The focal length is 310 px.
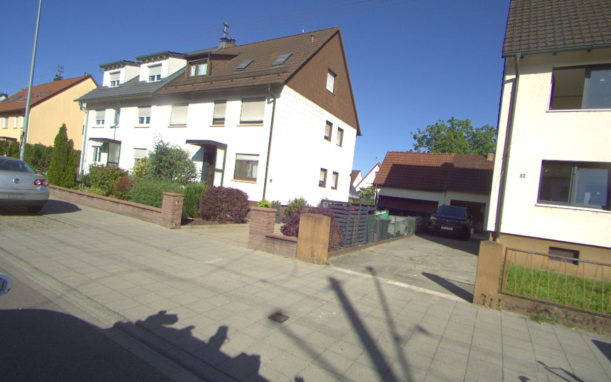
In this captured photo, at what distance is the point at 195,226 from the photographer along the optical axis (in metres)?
9.63

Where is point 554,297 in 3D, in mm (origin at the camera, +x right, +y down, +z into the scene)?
(4112, 1561, 5211)

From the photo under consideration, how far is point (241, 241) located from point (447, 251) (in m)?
7.18

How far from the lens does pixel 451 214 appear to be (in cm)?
1780

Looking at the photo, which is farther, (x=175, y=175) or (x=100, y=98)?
(x=100, y=98)

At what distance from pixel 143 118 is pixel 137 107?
929mm

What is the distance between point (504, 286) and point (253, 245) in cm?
505

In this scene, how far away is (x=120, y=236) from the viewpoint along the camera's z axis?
7081 mm

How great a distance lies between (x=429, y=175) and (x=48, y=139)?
35413mm

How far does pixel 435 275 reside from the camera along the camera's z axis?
676 centimetres

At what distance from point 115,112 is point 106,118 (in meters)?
0.95

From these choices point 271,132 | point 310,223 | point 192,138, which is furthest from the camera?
point 192,138

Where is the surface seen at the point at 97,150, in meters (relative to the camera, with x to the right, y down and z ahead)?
(-15.45, -3.51, 23.13)

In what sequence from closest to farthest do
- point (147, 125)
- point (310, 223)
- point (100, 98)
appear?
1. point (310, 223)
2. point (147, 125)
3. point (100, 98)

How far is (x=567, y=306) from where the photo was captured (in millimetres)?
5236

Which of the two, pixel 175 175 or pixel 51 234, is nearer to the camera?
pixel 51 234

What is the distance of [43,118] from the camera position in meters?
30.5

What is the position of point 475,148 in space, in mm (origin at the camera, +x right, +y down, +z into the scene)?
(21327, -6191, 39804)

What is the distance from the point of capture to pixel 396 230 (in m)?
12.0

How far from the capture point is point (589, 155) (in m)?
8.86

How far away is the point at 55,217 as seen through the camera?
338 inches

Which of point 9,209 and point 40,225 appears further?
point 9,209

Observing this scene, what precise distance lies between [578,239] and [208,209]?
1128 cm
